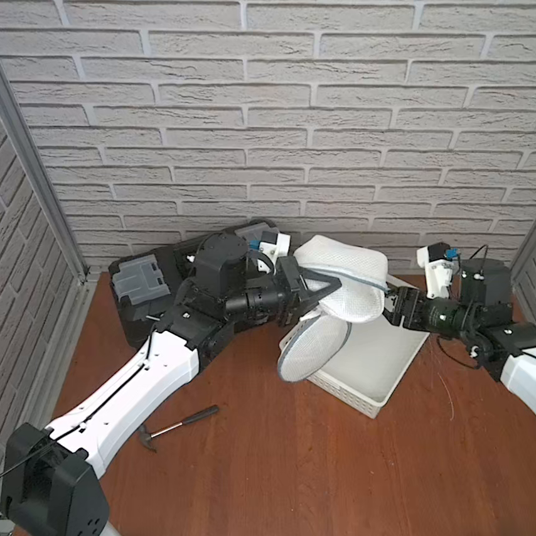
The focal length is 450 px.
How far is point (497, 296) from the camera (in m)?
0.624
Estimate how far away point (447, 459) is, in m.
0.911
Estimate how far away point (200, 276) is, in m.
0.580
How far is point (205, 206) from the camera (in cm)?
111.9
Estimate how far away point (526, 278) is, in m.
1.225
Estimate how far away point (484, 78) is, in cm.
88.0
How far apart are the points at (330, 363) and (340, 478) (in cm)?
22.7
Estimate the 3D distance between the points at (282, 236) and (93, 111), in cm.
52.4
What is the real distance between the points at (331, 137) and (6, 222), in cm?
70.1
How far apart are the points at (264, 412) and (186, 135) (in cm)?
61.4
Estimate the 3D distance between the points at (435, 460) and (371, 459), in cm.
12.8
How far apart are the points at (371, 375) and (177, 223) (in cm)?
60.7
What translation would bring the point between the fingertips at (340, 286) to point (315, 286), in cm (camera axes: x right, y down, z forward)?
-3.9, 0.0, -0.1
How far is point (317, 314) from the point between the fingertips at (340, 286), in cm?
5.9
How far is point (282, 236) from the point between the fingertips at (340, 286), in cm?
12.2
